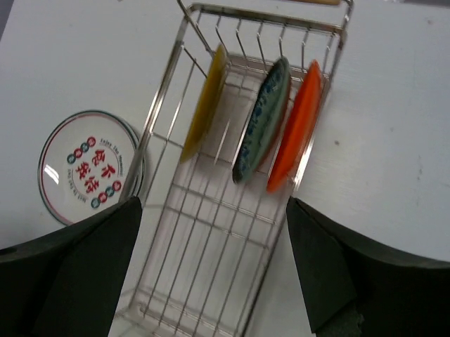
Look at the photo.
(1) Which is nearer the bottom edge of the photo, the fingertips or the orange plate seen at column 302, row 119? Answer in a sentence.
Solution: The fingertips are closer to the bottom edge than the orange plate seen at column 302, row 119.
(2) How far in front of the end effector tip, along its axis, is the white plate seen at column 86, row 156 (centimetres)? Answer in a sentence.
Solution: Moving straight along its axis, the tool tip reaches the level of the white plate seen at column 86, row 156 after 23.8 centimetres.
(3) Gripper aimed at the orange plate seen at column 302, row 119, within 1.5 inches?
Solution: no
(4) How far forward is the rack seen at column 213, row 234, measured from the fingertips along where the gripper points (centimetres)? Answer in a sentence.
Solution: Projected onto the approach axis, the distance from the fingertips to the rack seen at column 213, row 234 comes to 10.5 centimetres.
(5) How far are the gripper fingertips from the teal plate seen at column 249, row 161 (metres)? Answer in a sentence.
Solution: The gap between the jaw tips and the teal plate seen at column 249, row 161 is about 0.202 metres.
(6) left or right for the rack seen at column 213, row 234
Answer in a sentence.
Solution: The rack seen at column 213, row 234 is positioned to the gripper's left.
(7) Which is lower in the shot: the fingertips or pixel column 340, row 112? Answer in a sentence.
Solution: In the shot, the fingertips appear lower than pixel column 340, row 112.
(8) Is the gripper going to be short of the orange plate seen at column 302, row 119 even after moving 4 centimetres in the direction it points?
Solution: yes
